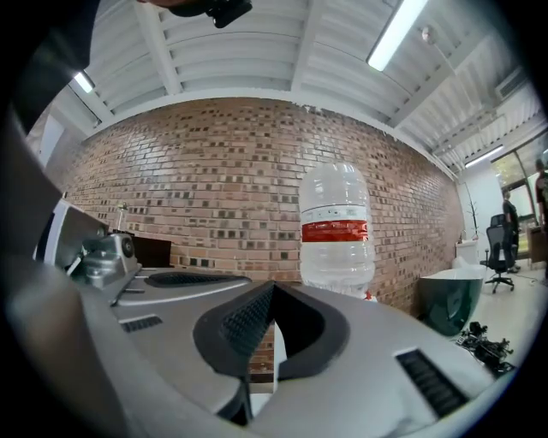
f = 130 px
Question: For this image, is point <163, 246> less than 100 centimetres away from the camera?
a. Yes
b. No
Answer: a

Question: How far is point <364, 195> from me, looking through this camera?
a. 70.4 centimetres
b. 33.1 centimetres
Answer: b

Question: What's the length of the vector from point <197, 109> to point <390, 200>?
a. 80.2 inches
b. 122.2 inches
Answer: a

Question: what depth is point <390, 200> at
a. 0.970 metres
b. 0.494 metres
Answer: a

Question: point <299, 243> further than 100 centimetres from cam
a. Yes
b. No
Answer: b

